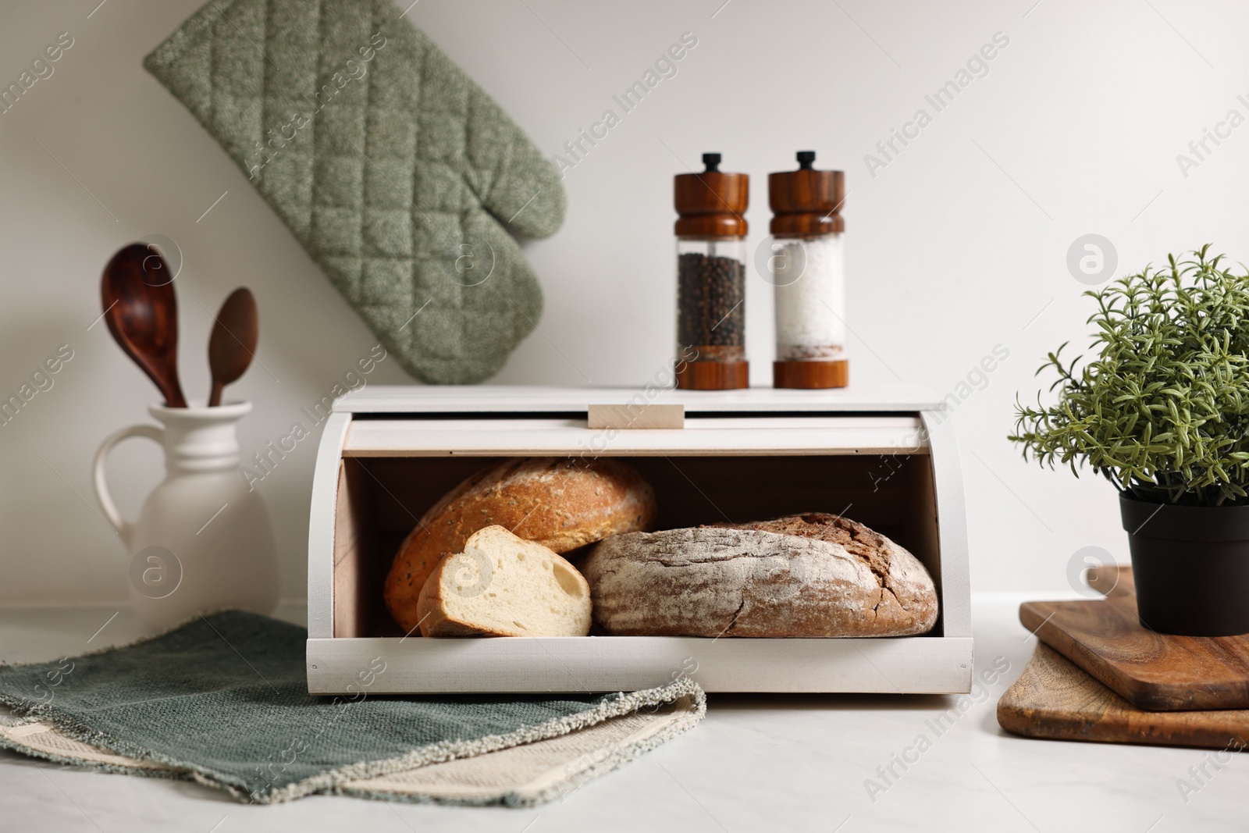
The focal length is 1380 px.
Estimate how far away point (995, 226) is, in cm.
100.3
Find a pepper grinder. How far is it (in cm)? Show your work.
Pixel: (711, 276)
Edge pixels: (711, 154), (711, 389)
Apparent span = 389 − 154 = 235 px
Real span ≈ 15.5 cm
Depth = focal length × real span / apparent span = 1380 × 15.5 / 235 = 91.0 cm
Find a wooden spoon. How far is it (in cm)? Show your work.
Pixel: (144, 315)
Edge pixels: (125, 247), (172, 407)
Apparent span = √((172 − 125)² + (407 − 247)²) = 167 px
Real span ≈ 11.5 cm
Depth = focal length × real span / apparent span = 1380 × 11.5 / 167 = 95.0 cm
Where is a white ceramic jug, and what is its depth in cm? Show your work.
Pixel: (195, 522)
Edge pixels: (180, 410), (208, 610)
Apparent span = √((208 − 180)² + (610 − 410)²) = 202 px
Real span ≈ 13.7 cm
Depth = focal length × real span / apparent span = 1380 × 13.7 / 202 = 93.6 cm
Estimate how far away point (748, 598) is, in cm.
78.3
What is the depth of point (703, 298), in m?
0.915
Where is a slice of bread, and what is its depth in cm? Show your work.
Pixel: (503, 591)
Edge pixels: (421, 589), (588, 592)
Apparent span = √((588 − 421)² + (592 − 589)²) = 167 px
Real span ≈ 9.8 cm
Depth = focal length × real span / apparent span = 1380 × 9.8 / 167 = 81.0 cm
